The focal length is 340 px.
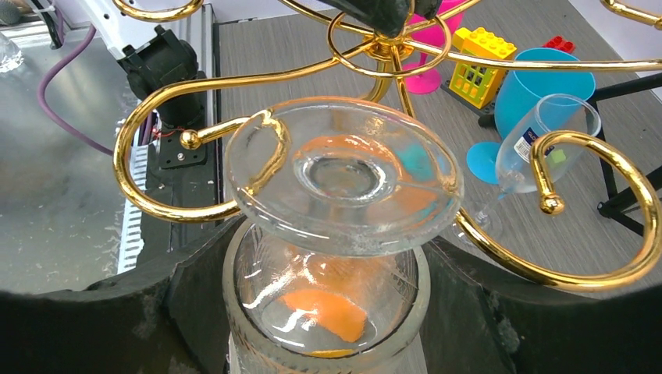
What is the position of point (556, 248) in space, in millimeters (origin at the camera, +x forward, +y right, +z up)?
(427, 285, -78)

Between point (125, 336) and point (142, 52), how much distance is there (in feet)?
1.46

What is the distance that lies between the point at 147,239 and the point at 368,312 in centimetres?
44.2

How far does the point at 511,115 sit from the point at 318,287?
1.221 ft

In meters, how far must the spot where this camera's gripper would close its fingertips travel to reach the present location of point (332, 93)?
0.46

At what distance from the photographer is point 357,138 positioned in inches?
3.77

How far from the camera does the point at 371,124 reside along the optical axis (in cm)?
9.9

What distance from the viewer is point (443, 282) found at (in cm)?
10.1

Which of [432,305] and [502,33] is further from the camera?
[502,33]

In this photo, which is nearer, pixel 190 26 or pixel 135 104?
pixel 135 104

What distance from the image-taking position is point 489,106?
534 mm

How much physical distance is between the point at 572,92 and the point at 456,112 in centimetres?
18.8

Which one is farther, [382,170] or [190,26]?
[190,26]

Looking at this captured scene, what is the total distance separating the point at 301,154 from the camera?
0.09 meters

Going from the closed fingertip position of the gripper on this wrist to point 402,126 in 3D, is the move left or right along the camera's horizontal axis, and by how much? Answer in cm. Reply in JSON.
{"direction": "right", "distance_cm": 2.3}

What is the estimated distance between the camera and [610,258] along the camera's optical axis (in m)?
0.42

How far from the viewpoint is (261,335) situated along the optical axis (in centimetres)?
8.9

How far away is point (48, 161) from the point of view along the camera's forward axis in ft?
1.71

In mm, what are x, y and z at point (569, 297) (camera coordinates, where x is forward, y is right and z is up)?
(66, 47, -21)

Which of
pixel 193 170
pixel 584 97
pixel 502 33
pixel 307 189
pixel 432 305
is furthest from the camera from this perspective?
pixel 502 33

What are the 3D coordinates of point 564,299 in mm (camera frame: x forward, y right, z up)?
(62, 43, -21)

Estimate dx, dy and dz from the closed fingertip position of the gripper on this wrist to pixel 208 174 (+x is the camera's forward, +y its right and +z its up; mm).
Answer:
(346, -179, 36)

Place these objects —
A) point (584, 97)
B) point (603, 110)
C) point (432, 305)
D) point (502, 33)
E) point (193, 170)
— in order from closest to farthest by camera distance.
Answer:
point (432, 305)
point (584, 97)
point (193, 170)
point (603, 110)
point (502, 33)

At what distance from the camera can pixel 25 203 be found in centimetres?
48.2

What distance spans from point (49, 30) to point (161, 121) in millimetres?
352

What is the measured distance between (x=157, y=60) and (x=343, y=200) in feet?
1.45

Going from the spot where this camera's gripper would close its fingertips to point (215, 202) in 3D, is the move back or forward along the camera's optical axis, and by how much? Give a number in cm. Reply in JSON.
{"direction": "forward", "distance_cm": 32.4}
